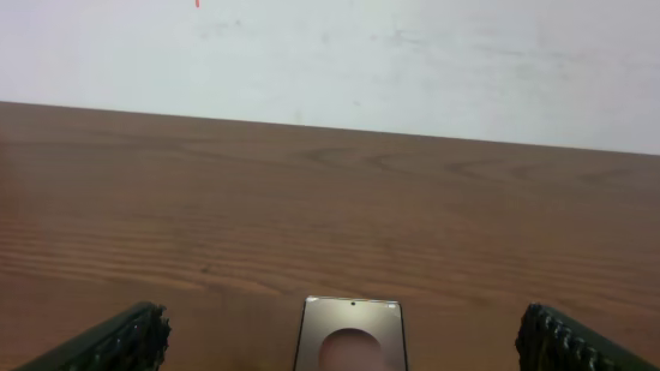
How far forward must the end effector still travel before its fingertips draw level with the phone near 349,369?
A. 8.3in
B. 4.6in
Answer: B
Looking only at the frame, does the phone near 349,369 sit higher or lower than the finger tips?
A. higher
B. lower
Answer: B
